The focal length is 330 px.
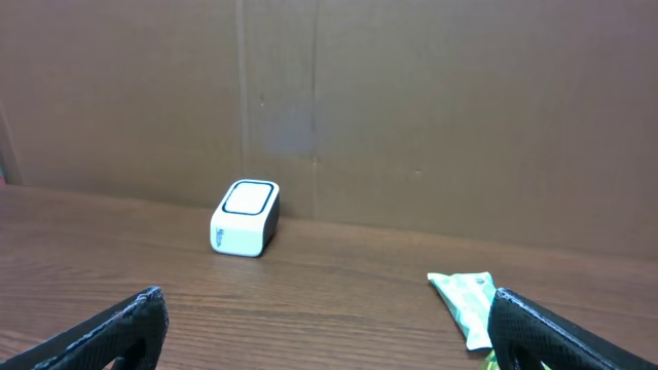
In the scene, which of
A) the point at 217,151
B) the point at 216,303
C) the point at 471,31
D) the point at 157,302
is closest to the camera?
the point at 157,302

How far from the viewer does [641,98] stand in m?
0.486

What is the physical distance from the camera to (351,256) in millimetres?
539

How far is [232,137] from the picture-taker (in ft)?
2.160

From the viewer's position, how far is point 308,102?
603mm

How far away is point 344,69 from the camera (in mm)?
572

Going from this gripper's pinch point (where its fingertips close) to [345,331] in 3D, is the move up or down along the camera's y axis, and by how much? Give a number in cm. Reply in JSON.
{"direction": "down", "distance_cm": 13.6}

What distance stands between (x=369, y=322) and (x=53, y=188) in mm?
843

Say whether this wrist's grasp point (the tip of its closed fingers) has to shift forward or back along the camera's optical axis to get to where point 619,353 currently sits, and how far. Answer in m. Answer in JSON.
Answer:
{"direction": "back", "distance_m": 0.035}

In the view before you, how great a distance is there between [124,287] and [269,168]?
315 millimetres

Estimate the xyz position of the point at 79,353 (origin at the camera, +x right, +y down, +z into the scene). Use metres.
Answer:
(-0.047, 0.032, 0.063)

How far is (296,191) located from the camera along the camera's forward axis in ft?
2.163

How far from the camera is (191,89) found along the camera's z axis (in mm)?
650

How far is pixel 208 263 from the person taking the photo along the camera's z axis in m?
0.509

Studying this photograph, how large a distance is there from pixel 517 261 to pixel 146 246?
0.609 metres

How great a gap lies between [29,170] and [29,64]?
0.260 m

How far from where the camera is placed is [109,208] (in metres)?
0.701

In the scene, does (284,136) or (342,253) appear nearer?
(342,253)

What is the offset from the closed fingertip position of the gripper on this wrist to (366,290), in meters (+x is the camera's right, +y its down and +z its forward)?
(0.056, 0.111, 0.361)

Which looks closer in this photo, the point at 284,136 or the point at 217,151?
the point at 284,136

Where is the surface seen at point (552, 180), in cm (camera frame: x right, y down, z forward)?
(37.3, -0.5, 54.5)

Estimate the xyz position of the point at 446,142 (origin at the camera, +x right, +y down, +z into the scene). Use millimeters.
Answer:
(206, -70, 568)

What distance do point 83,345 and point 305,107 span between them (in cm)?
56.9

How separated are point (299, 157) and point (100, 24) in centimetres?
48.0

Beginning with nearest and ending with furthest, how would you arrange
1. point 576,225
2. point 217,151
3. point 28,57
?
1. point 576,225
2. point 217,151
3. point 28,57

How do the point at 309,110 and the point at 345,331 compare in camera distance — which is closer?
the point at 345,331

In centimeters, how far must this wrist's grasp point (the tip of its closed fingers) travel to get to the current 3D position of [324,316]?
33.7
